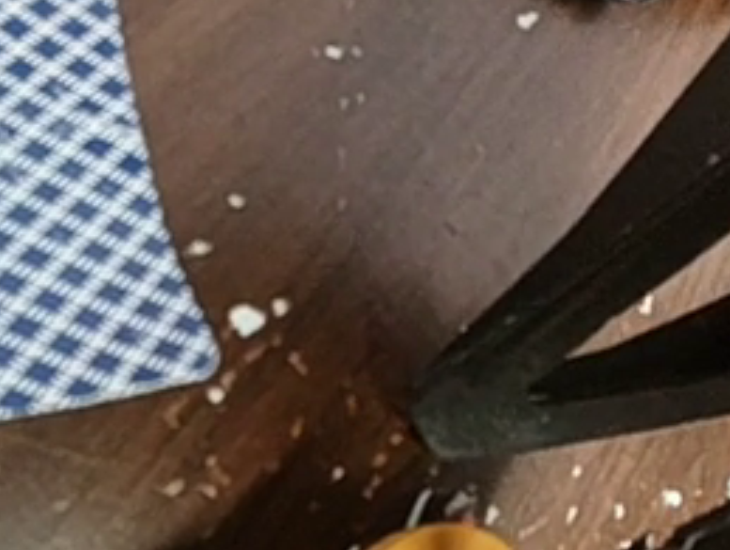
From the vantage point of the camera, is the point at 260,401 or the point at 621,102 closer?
the point at 260,401

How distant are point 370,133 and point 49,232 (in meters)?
0.078

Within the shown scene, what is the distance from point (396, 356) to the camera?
0.141 metres

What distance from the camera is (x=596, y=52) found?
21.1cm

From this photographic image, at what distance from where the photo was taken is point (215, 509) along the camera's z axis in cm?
11.3

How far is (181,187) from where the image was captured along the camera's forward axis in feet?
0.397

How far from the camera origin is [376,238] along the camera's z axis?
0.144 m

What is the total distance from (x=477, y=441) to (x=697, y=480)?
0.286 ft

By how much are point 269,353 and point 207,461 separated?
18mm

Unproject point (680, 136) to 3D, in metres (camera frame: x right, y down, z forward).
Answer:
(0.041, -0.018, 0.118)

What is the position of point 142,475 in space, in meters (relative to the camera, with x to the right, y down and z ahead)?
(-0.026, 0.023, 0.107)

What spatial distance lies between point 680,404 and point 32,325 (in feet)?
0.335

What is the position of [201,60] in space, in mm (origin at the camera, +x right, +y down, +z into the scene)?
(-22, -30, 129)

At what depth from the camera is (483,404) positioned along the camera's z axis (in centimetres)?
13.3

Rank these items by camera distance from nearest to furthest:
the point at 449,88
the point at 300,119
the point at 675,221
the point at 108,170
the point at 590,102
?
the point at 108,170, the point at 675,221, the point at 300,119, the point at 449,88, the point at 590,102

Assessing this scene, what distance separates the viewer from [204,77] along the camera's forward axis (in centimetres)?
12.9

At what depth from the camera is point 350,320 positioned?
0.136 metres

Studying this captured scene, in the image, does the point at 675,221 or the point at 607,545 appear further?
the point at 607,545

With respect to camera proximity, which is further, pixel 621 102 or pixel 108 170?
pixel 621 102

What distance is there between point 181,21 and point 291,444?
0.060 metres

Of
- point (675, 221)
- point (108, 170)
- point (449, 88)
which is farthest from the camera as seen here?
point (449, 88)

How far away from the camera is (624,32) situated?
0.225 meters

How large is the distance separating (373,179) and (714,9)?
0.597 ft
